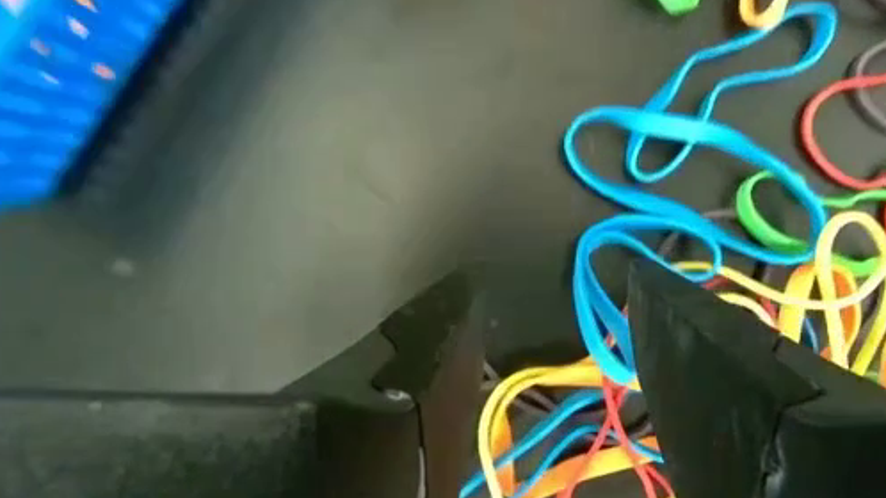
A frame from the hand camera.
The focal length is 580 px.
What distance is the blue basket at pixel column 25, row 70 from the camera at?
121 mm.
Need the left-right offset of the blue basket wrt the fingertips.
109 mm left.
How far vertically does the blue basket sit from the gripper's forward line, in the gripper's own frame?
38 mm up.
